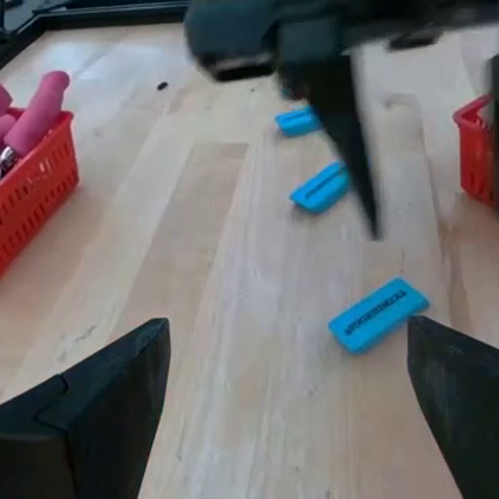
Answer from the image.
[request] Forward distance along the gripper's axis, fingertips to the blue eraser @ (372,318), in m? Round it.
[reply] 0.11 m
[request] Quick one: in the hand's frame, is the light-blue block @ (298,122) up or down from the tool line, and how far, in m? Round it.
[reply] 0.03 m up
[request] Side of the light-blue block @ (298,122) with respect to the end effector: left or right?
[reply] Right
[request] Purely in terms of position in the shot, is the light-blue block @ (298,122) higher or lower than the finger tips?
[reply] Higher
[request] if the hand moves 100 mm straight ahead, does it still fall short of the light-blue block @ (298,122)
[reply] Yep
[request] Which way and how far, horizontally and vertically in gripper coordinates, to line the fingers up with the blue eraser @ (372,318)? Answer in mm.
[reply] 56 mm right, 54 mm down
